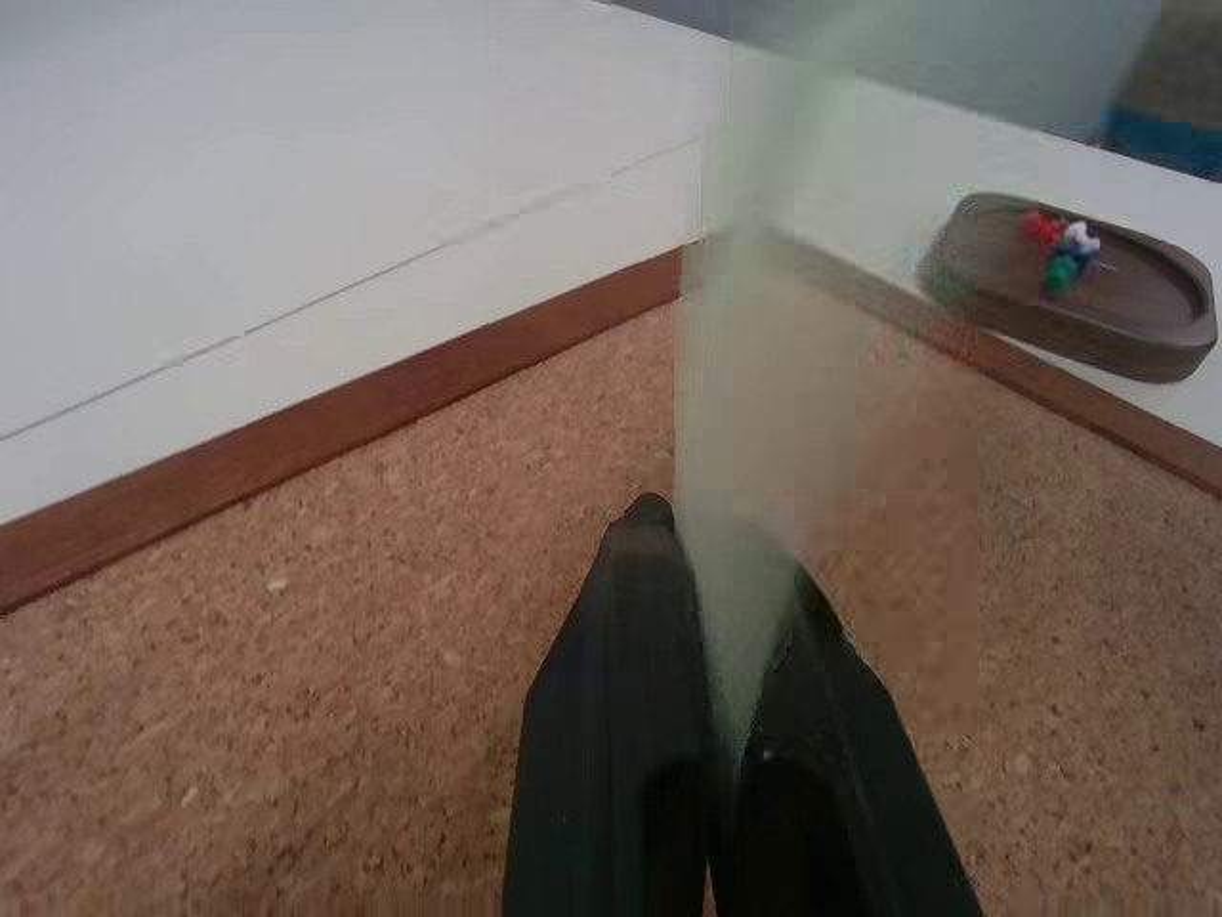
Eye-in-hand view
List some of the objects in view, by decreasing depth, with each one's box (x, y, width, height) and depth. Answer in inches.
colorful push pin: [1023, 210, 42, 36]; 11.0 in
colorful push pin: [1043, 254, 38, 42]; 9.9 in
brown wooden tray: [920, 193, 296, 189]; 9.4 in
cork board: [0, 309, 1222, 604]; 4.4 in

